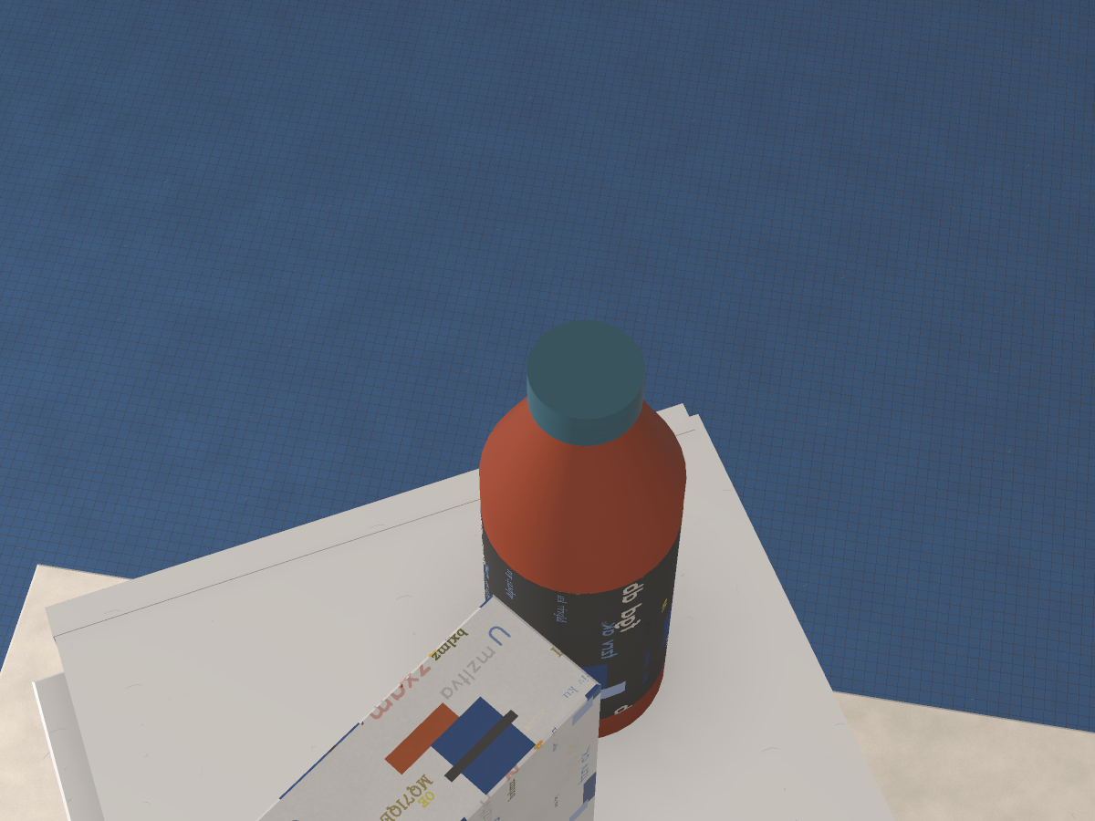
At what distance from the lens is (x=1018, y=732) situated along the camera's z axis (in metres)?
1.36

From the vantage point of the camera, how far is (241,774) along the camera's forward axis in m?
0.65

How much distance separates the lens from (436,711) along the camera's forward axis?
469 mm

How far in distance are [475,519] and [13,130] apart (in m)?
2.09

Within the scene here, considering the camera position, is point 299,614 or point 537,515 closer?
point 537,515

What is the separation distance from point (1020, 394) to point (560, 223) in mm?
597

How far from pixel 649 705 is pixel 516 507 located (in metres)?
0.14

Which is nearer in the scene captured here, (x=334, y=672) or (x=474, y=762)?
(x=474, y=762)

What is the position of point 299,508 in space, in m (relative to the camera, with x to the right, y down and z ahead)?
(-0.282, 0.112, 2.344)

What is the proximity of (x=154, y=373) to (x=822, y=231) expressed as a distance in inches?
32.83

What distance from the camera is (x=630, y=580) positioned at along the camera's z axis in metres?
0.56

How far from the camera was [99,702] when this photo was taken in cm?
65.8

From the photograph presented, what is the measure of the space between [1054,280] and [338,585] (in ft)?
6.46

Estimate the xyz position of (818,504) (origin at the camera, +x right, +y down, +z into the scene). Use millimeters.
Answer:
(309, 108, 2347)

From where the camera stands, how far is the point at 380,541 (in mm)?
689

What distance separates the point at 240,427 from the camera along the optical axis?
2401 millimetres

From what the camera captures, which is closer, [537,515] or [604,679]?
[537,515]

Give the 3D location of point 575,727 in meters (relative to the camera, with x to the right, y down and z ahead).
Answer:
(0.006, 0.074, 0.478)

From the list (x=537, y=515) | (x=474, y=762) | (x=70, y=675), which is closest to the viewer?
(x=474, y=762)

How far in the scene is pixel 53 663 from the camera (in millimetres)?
1388

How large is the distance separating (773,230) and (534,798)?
82.97 inches

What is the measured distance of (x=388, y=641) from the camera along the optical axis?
0.67 meters

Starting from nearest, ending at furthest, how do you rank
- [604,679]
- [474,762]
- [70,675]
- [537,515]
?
[474,762], [537,515], [604,679], [70,675]
